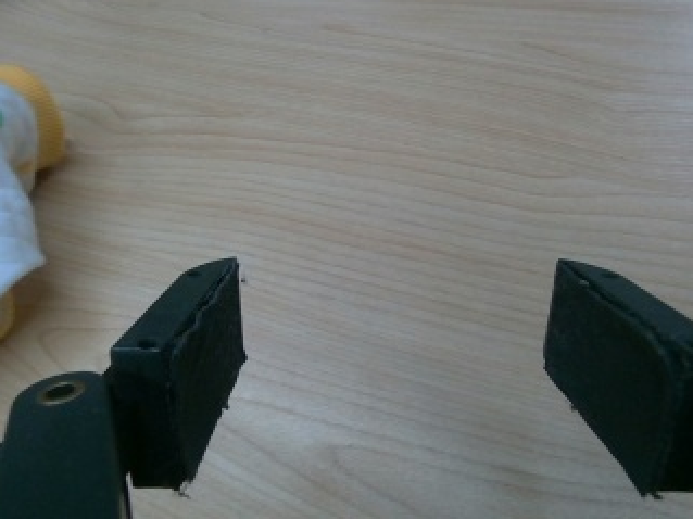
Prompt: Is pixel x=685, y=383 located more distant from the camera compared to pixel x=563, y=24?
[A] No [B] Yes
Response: [A] No

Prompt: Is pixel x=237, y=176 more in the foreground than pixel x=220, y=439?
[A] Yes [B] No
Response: [B] No

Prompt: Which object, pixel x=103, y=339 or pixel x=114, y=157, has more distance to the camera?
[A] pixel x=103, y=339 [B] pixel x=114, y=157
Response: [B] pixel x=114, y=157

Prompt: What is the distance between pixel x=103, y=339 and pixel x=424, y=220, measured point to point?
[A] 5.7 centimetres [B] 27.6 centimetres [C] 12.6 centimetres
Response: [C] 12.6 centimetres

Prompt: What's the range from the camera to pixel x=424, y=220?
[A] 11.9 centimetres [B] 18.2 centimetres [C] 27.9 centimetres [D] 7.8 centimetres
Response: [B] 18.2 centimetres

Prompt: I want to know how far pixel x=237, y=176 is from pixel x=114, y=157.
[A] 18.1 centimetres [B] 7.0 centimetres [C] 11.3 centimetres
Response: [B] 7.0 centimetres

